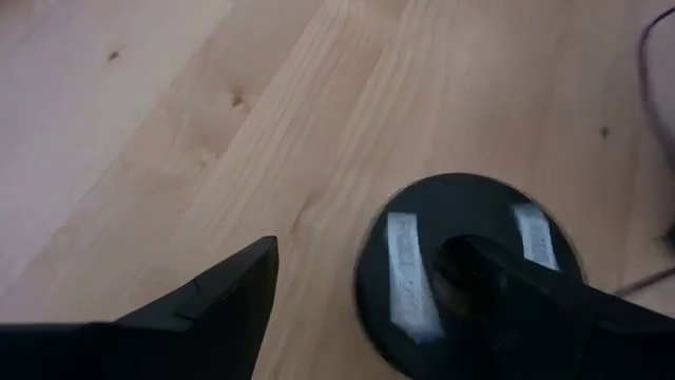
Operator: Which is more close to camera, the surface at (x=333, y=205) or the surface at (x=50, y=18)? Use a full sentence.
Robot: Depth-wise, of the surface at (x=333, y=205) and the surface at (x=50, y=18), the nearer is the surface at (x=333, y=205).
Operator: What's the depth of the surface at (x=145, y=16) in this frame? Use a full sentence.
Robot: The z-distance from the camera to the surface at (x=145, y=16) is 18.6 centimeters.
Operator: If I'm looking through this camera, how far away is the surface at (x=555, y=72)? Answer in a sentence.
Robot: The distance between the camera and the surface at (x=555, y=72) comes out to 17.6 centimeters.
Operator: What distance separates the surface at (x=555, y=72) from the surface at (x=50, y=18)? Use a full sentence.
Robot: The surface at (x=555, y=72) and the surface at (x=50, y=18) sit about 27.2 centimeters from each other.
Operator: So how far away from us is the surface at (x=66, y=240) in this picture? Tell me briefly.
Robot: The depth of the surface at (x=66, y=240) is 13.8 centimeters.
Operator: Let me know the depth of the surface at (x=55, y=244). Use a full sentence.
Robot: Measured from the camera, the surface at (x=55, y=244) is 13.8 centimeters away.
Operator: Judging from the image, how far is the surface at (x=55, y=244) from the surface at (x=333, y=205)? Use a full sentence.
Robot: The direct distance between the surface at (x=55, y=244) and the surface at (x=333, y=205) works out to 11.5 centimeters.
